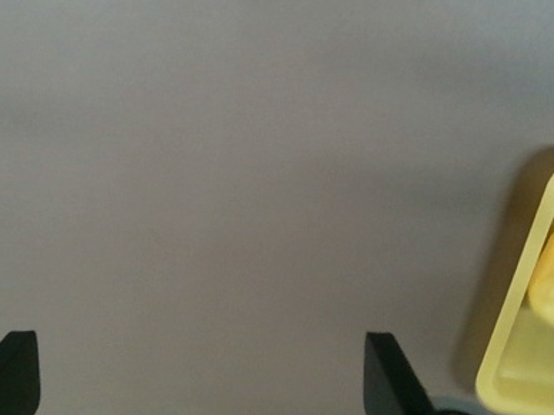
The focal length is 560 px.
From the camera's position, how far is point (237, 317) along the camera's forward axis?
0.549 m

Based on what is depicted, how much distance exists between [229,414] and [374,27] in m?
0.409

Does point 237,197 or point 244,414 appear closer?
point 237,197

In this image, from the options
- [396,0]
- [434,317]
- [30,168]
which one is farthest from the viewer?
[434,317]

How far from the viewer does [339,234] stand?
515mm

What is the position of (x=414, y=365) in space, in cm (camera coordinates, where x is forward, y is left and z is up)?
(56.2, -13.3, -15.3)

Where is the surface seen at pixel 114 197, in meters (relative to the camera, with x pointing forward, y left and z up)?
(0.509, 0.151, 0.010)

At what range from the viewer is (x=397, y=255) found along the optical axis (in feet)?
1.711

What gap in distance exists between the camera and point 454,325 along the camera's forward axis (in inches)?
21.46

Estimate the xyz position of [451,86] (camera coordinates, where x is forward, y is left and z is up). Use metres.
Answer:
(0.466, -0.146, 0.102)

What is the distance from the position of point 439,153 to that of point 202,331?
0.282 meters

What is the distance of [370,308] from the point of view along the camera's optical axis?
54.1 centimetres

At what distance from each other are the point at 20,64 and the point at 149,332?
0.286 metres

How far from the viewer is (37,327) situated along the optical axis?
0.562 meters

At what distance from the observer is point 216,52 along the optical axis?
0.459 meters

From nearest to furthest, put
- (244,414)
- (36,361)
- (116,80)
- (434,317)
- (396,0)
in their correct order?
(36,361) < (396,0) < (116,80) < (434,317) < (244,414)

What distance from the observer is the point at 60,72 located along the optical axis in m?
0.468

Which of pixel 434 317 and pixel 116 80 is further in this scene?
pixel 434 317

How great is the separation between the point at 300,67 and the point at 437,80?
0.114 meters

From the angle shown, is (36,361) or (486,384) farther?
(486,384)

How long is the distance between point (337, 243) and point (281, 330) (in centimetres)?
10.6

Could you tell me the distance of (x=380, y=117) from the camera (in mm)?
476

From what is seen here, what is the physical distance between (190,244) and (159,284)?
54 millimetres
